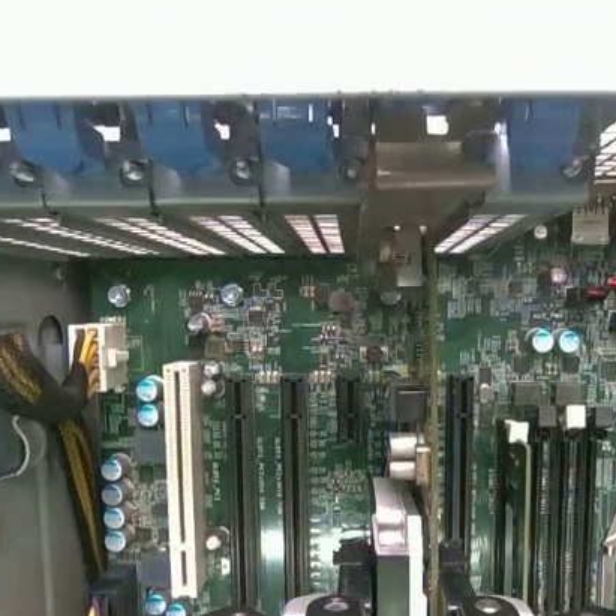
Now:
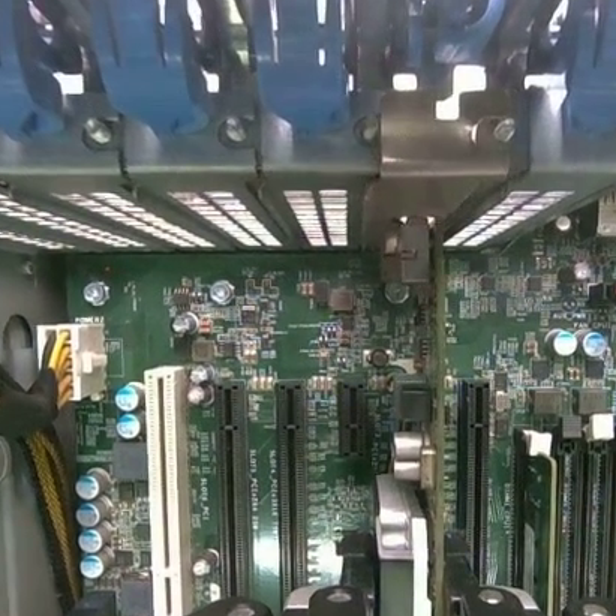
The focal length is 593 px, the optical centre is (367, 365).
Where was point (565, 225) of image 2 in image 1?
[542, 234]
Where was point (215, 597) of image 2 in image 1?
[225, 571]
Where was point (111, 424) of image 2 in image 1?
[132, 414]
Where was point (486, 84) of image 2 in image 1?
[448, 131]
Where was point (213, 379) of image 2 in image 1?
[224, 373]
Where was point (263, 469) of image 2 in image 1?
[269, 455]
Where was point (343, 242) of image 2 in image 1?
[341, 250]
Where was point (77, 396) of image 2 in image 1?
[103, 388]
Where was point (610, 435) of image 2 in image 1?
[583, 424]
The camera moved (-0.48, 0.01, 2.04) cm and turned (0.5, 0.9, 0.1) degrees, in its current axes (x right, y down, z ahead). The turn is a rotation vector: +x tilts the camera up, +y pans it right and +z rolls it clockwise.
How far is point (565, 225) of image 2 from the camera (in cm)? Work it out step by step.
Match in image 1: (542, 234)
Lens distortion: small
Without the rotation = (542, 234) rotated by (-0.5, -0.9, -0.1) degrees = (531, 240)
Shift in x = 531 - 565 = -34 px
Pixels from centre = 531 - 367 = 164 px
Depth = (focal length × move right - pixels from centre × move ahead) / shift = (593 × (-0.48) - 164 × 2.04) / (-34) = (-284.64 - 334.56) / (-34) = -619.2 / (-34) = 18.2 cm
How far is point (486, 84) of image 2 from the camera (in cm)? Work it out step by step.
Match in image 1: (448, 131)
Lens distortion: small
Without the rotation = (448, 131) rotated by (-0.5, -0.9, -0.1) degrees = (438, 137)
Shift in y = 137 - 84 = 53 px
Pixels from centre = 137 - 365 = -228 px
Depth = (focal length × move down - pixels from centre × move ahead) / shift = (593 × 0.01 - (-228) × 2.04) / 53 = (5.93 - (-465.12)) / 53 = 471.05 / 53 = 8.9 cm
